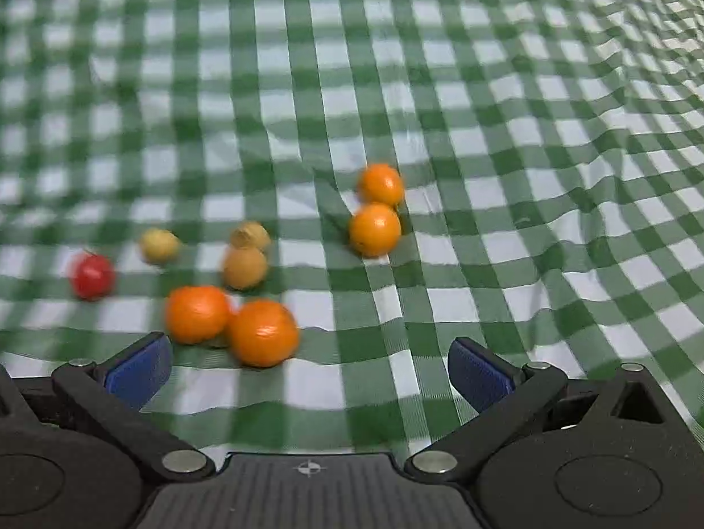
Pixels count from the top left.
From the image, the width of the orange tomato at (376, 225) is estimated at 4.1 centimeters.
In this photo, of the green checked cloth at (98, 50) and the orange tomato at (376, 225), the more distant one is the green checked cloth.
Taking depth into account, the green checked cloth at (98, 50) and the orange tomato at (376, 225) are 35.5 centimeters apart.
